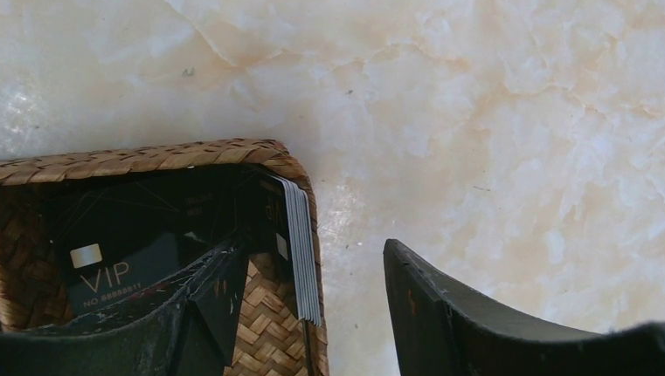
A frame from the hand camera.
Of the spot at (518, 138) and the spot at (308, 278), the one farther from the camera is the spot at (518, 138).
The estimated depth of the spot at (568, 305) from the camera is 27.5 cm.
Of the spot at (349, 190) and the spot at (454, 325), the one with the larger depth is the spot at (349, 190).
